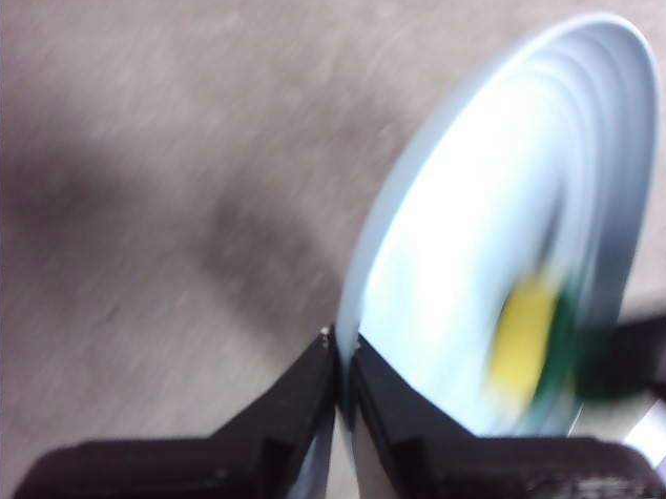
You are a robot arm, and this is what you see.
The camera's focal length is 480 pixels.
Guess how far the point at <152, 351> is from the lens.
25.4 cm.
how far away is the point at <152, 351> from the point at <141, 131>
13.0 cm.
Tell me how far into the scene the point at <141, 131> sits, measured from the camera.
28.7 cm.
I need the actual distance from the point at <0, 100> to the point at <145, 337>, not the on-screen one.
15.0 cm.
